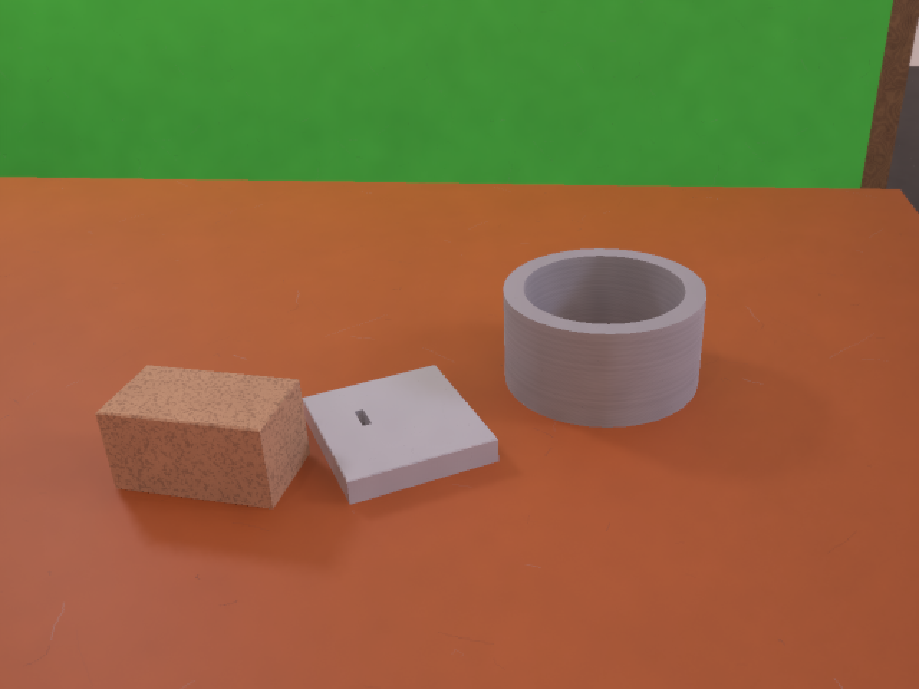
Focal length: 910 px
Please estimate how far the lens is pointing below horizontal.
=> About 29 degrees.
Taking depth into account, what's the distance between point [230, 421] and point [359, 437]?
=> About 2 inches.
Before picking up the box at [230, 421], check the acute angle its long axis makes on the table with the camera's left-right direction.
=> About 14 degrees.
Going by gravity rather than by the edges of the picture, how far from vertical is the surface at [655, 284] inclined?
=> About 0 degrees.
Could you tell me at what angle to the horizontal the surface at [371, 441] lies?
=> About 0 degrees.
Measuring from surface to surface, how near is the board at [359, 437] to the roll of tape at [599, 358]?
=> About 1 inch.
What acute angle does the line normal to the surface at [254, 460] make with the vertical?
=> About 90 degrees.
